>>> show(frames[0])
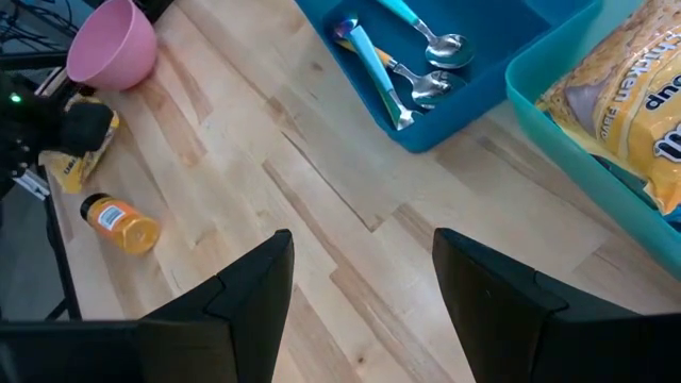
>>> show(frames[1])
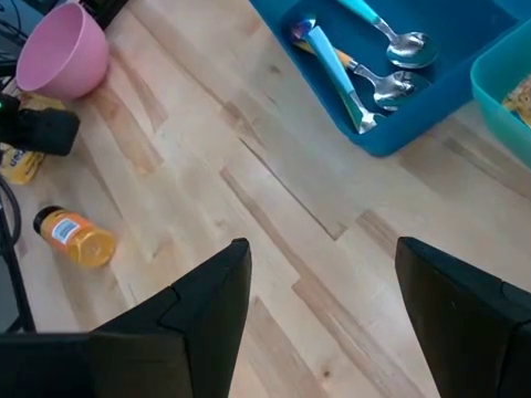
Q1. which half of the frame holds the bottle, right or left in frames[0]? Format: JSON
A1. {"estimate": "left"}

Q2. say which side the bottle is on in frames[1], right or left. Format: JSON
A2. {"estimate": "left"}

